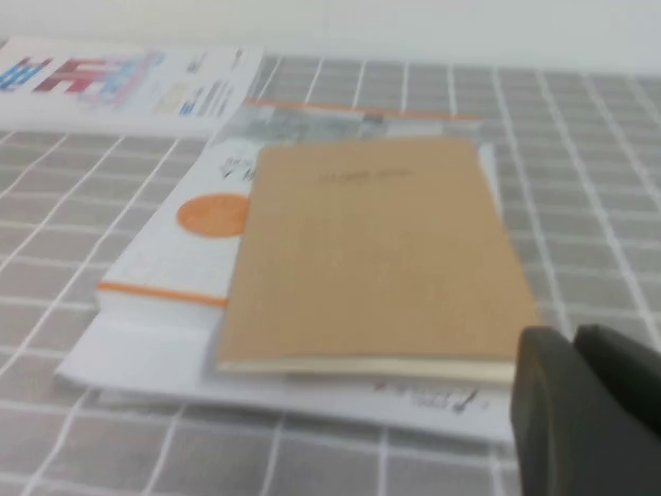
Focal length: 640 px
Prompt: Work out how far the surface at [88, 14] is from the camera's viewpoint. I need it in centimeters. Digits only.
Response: 77.9

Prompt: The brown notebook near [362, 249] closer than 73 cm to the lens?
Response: yes

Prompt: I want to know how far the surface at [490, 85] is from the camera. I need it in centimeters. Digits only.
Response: 69.2

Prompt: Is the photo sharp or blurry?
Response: The photo is rather blurry, with soft edges and unreadable print.

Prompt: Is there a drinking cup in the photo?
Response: No, there isn't one.

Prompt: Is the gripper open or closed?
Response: Can't tell, too little of it shows.

